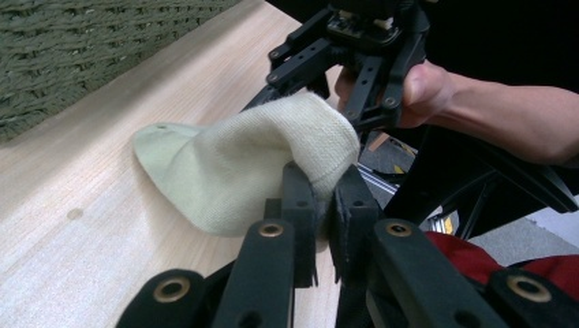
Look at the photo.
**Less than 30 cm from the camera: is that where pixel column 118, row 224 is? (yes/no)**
Yes

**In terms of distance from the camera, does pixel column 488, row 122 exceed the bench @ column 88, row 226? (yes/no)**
Yes

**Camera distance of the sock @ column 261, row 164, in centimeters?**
Approximately 11.4 cm

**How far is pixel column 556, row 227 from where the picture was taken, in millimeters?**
Approximately 1863 mm

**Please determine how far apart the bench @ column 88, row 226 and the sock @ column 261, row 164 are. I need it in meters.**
Approximately 0.098 m

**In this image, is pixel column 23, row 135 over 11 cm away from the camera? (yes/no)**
Yes

